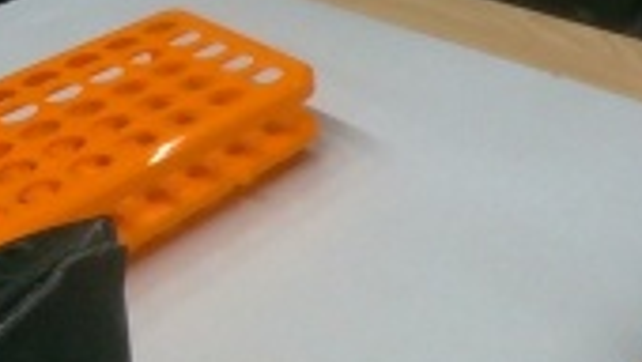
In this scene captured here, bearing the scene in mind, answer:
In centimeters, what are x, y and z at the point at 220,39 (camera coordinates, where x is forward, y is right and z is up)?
(42.9, -4.9, 7.2)

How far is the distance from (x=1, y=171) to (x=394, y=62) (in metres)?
0.23

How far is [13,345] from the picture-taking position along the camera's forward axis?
0.07 meters

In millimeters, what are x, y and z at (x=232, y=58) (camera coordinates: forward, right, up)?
(414, -42, 60)

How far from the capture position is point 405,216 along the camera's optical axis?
36.6cm

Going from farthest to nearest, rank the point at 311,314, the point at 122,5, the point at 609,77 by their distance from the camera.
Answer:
the point at 122,5, the point at 609,77, the point at 311,314

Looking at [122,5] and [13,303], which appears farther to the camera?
[122,5]

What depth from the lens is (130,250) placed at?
36.4 cm

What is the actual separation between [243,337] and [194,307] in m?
0.03

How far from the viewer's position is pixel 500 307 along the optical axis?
0.31 m

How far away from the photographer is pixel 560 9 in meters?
1.67

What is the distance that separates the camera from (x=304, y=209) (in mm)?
384

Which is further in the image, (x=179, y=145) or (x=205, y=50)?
(x=205, y=50)

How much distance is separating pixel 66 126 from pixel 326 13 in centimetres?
22.7

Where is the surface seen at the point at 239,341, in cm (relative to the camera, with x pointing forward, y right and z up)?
(32.2, -3.0, -6.2)

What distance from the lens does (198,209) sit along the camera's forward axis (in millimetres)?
374

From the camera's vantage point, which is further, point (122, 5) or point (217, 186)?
point (122, 5)

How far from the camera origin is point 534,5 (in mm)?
1666

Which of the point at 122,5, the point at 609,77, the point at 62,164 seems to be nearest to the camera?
the point at 62,164

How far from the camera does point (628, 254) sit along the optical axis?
322mm

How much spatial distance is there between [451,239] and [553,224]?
1.77 inches

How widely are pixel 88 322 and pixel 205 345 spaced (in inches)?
9.79

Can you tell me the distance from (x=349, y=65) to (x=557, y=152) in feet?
0.49
